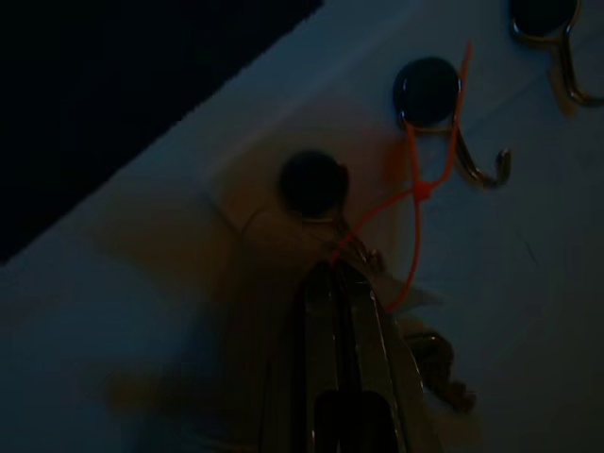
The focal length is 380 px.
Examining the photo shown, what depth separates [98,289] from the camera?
0.110 m

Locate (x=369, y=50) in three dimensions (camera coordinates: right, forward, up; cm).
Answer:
(1.9, 10.5, 5.0)

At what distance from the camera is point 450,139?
0.371 ft

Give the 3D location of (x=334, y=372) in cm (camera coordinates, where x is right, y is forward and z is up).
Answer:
(0.6, 7.1, -2.7)

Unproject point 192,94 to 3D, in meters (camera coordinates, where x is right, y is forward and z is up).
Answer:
(-0.030, 0.102, 0.036)

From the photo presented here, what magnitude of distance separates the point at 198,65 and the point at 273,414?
3.43 inches

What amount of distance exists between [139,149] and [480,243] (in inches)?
4.30

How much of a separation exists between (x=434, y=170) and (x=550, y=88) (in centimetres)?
4.6

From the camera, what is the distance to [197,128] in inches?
4.11

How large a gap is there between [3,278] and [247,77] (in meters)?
0.090

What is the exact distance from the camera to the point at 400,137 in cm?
11.1

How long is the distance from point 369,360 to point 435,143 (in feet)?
0.228

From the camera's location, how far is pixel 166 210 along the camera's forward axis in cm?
10.8

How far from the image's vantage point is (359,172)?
0.363 ft

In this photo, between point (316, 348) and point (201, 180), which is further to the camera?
point (201, 180)

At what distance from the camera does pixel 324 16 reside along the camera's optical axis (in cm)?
10.2

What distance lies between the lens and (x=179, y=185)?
107mm

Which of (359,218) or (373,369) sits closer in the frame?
(373,369)

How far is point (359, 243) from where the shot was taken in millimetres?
118

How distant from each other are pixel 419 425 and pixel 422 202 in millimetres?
70
